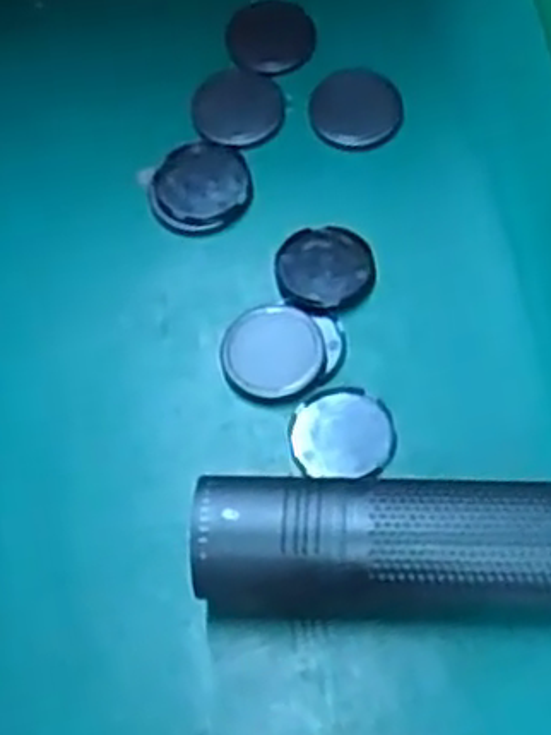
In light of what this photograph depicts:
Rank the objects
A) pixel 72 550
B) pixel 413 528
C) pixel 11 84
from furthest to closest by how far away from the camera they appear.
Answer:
pixel 11 84 → pixel 72 550 → pixel 413 528

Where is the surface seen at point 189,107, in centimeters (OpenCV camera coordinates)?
(-4.8, -14.6, 64.5)

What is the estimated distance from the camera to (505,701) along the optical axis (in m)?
0.50

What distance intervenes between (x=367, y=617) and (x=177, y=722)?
95 millimetres

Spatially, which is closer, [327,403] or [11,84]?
[327,403]

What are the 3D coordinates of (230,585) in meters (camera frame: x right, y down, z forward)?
(-0.019, 0.094, 0.481)

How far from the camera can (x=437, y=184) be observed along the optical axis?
2.013 ft

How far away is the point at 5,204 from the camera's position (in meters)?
0.63

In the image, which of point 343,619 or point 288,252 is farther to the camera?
point 288,252

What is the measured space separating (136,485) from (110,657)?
84 millimetres

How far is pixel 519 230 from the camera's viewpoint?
59.5 centimetres

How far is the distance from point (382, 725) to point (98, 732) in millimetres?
125

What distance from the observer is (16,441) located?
0.56 m

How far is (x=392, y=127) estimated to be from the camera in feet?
2.09

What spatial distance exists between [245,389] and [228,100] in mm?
182

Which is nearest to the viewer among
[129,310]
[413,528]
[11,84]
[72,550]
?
[413,528]

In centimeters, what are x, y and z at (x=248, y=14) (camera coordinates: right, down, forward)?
(-1.5, -20.7, 67.6)

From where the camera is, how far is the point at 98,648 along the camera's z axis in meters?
0.51

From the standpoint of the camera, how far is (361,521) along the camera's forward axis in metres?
0.47

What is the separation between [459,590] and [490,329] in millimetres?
155

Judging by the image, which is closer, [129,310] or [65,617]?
[65,617]

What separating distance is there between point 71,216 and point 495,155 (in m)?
0.23

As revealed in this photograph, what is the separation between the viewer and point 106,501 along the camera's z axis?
54.3 cm
